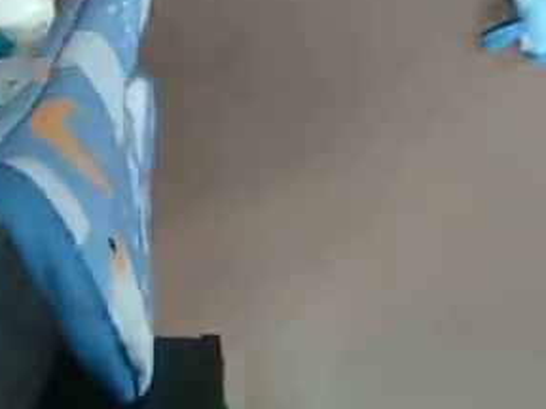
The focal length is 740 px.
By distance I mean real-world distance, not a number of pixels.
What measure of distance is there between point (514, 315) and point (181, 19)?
41.1 centimetres

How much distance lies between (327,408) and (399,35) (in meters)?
0.339

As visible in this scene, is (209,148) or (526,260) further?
(526,260)

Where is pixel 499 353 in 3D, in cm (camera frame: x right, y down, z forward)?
(20.0, 13.1, 69.3)

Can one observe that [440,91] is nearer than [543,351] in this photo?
Yes

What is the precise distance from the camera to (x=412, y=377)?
0.674 metres

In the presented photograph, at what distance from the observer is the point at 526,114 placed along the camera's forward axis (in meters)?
0.557

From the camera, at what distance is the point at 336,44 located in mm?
477

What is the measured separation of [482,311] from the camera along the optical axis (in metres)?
0.657

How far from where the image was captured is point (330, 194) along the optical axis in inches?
21.22

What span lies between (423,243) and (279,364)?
0.499 ft

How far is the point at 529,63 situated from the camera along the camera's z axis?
534mm

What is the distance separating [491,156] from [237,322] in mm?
230

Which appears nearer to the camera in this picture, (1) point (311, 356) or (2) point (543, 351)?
(1) point (311, 356)

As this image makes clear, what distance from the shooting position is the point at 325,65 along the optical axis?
1.583ft

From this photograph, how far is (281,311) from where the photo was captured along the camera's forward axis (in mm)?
585

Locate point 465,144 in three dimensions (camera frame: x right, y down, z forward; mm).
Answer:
(139, -45, 555)

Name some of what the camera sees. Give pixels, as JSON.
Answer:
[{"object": "mitt", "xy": [80, 158]}]
